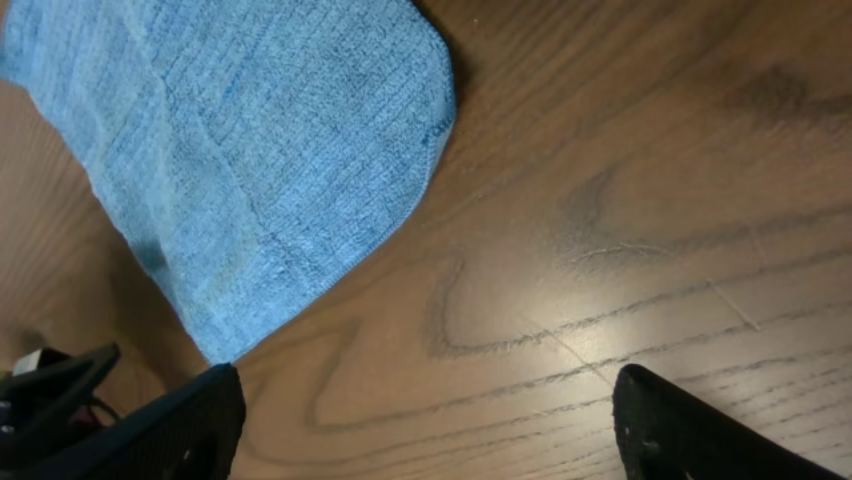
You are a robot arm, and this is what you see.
> how do i move the hand so it points straight at the blue cloth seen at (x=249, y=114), left/right and up/down
[millimeters] Use signs: + is right and down.
(-94, -36)
> Along the tool's pointing axis, how far past the tip is the blue cloth? [millimeters]
167
